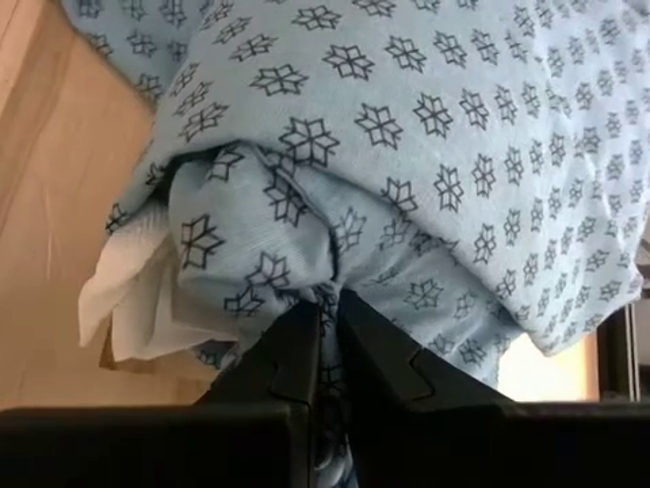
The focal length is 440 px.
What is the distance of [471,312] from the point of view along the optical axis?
5.11 inches

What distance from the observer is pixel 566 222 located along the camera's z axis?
154 millimetres

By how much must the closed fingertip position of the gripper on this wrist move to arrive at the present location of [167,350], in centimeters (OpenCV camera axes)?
(-4.3, 0.9, 0.2)

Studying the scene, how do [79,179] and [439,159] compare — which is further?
[79,179]

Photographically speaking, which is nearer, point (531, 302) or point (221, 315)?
point (221, 315)

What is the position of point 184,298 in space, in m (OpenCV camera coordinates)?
(-0.034, 0.013, 0.105)

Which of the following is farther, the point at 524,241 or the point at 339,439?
the point at 524,241

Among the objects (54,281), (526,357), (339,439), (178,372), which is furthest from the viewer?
(526,357)

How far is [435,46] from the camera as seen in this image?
111 millimetres

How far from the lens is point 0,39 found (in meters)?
0.122

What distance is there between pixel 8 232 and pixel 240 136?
0.081 metres

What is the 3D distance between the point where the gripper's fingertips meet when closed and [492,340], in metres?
0.059

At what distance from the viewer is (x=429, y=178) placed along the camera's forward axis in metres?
0.103

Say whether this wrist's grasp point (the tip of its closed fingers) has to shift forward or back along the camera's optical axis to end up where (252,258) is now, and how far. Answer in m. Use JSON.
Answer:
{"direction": "back", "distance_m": 0.021}

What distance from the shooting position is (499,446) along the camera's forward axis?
0.038 meters

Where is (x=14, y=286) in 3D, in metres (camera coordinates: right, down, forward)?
(-0.087, 0.012, 0.117)

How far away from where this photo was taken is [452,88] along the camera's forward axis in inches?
4.35

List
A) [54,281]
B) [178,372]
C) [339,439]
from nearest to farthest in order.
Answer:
[339,439] < [54,281] < [178,372]

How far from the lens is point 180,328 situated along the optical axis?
108mm

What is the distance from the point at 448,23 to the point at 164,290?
9.9cm

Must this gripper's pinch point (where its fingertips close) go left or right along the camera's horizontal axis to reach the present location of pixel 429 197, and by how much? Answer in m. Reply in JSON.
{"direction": "right", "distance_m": 0.022}

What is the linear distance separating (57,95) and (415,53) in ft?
0.352

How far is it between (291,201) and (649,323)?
10.843ft

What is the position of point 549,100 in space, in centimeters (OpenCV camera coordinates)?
(6.9, -4.4, 14.1)

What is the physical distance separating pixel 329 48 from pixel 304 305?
0.057 meters

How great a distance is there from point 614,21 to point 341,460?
0.616 ft

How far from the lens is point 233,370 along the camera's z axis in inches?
2.62
